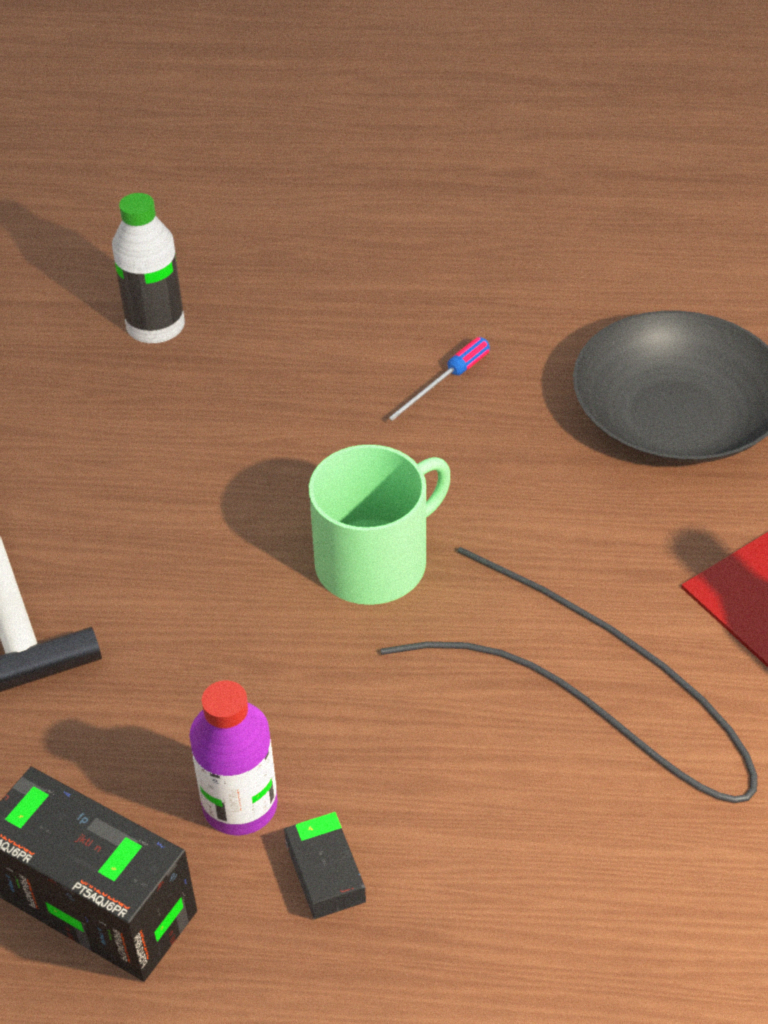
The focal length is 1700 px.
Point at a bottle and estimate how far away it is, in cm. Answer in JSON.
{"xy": [147, 272], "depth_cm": 149.6}
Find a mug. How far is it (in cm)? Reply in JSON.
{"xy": [372, 501], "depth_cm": 138.5}
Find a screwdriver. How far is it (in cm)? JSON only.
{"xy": [454, 367], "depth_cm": 150.9}
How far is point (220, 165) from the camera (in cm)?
173.6
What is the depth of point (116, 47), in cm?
188.6
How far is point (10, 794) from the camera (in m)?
1.137
